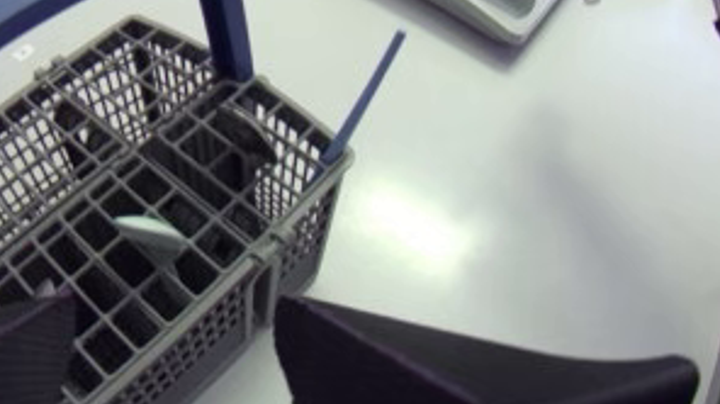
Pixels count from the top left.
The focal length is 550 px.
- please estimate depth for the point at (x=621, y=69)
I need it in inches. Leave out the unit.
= 19.5
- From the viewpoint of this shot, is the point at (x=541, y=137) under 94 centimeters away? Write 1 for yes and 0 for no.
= 1
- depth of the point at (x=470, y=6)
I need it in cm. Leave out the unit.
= 45.0
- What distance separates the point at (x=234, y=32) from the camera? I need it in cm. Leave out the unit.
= 22.3
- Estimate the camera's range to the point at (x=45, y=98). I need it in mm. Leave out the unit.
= 237
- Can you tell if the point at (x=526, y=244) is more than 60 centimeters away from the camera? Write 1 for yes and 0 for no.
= 0
